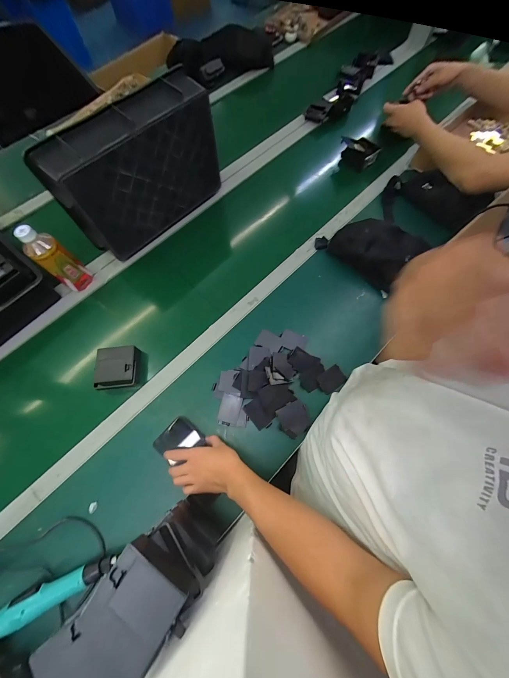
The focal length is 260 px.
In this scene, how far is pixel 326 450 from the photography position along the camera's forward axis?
1.346 ft

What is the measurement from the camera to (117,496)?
20.50 inches

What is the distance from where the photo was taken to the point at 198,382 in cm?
58.8

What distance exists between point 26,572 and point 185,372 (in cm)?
45.5

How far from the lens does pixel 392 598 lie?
0.722 feet

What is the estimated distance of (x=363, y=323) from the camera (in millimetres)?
666

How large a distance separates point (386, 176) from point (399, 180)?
4.5 cm

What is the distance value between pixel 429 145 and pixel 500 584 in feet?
3.55

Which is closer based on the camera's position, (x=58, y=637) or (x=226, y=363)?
(x=58, y=637)

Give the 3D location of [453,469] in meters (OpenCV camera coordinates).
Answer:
(0.163, 0.107, 0.211)

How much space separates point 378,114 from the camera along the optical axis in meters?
1.23

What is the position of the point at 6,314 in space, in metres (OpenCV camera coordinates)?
(-0.592, -0.059, 0.614)

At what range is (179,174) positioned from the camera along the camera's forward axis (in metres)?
0.66

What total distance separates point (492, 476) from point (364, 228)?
2.064 ft

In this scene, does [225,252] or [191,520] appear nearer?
[191,520]

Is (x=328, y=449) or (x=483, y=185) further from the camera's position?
(x=483, y=185)

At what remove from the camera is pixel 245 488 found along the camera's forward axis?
40.0 centimetres

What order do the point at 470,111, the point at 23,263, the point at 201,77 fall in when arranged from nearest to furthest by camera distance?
the point at 23,263 < the point at 470,111 < the point at 201,77

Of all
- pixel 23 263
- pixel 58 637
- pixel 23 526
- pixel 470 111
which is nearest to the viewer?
pixel 58 637

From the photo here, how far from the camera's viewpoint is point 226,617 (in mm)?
231

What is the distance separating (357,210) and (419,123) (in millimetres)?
388

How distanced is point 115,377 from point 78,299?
0.976ft

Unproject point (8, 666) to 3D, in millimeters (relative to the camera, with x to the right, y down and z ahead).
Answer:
(-393, 522, 410)
